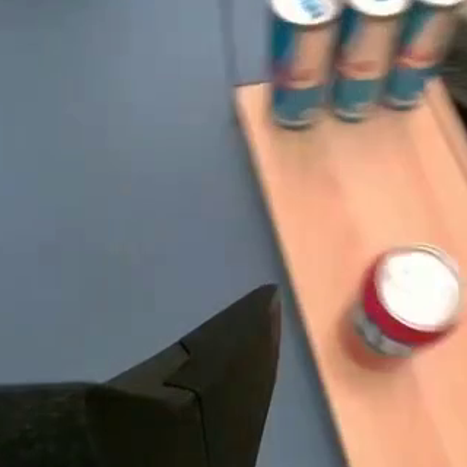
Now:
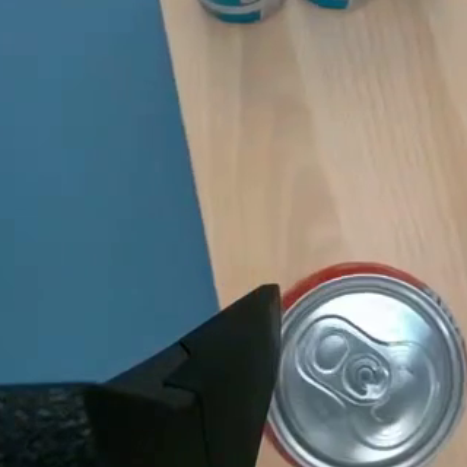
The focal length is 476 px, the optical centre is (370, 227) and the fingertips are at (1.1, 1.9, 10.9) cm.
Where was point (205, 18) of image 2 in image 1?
[275, 128]
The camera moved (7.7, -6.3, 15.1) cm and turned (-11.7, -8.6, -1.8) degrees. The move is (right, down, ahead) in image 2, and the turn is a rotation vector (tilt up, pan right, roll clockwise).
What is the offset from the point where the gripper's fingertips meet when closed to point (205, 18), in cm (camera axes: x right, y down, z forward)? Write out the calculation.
Match in image 1: (275, 128)
Lens distortion: small
Without the rotation = (275, 128) rotated by (11.7, 8.6, 1.8) degrees = (349, 21)
Disparity in x = 349 - 205 = 144 px
Pixels from centre = 349 - 370 = -21 px
Depth = (focal length * move right - pixels from centre * move ahead) / disparity = (476 * 7.7 - (-21) * 15.1) / 144 = (3665.2 - (-317.1)) / 144 = 3982.3 / 144 = 27.7 cm
Right of the camera ~ -9.8 cm
Down from the camera ~ -12.3 cm
From the fingertips = (right, down, depth) - fingertips = (-9.8, -12.3, 27.7) - (1.1, 1.9, 10.9) = (-10.9, -14.2, 16.8) cm
Between the fingers? no
